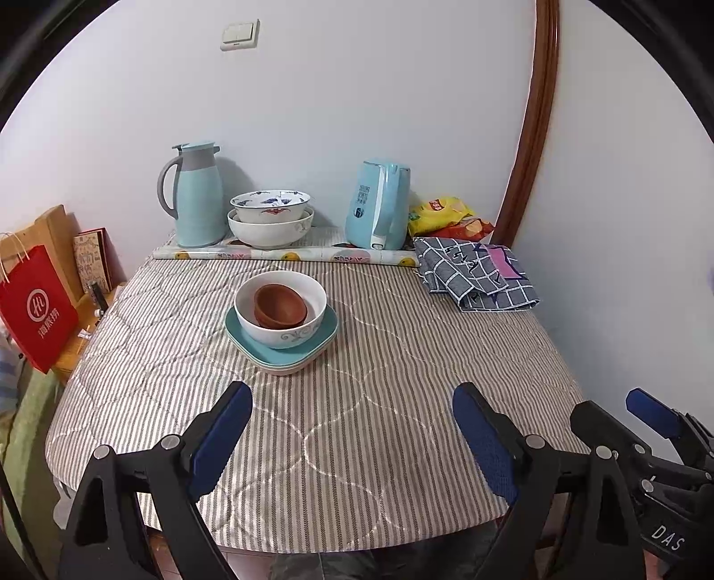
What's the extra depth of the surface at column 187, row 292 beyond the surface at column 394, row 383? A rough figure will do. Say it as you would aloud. Eighty-two millimetres
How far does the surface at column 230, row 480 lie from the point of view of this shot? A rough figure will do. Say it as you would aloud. Two hundred thirty millimetres
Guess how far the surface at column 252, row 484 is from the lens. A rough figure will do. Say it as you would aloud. Two hundred thirty-four millimetres
